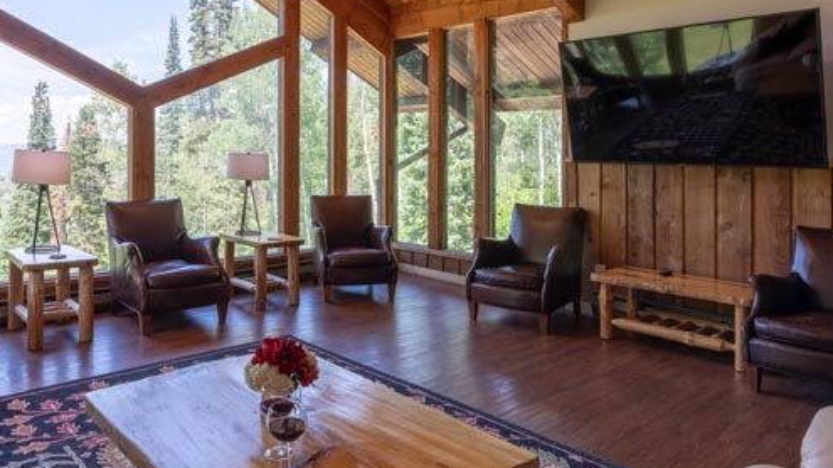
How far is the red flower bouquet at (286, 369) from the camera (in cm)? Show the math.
Edges: (245, 366), (318, 366)
Real size ≈ 21.2 cm
Size in the image = 318 - 245 = 73 px
Focal length ≈ 680 px
Distance from the camera = focal length · real size / size in the image = 680 · 21.2 / 73 = 197.5 cm
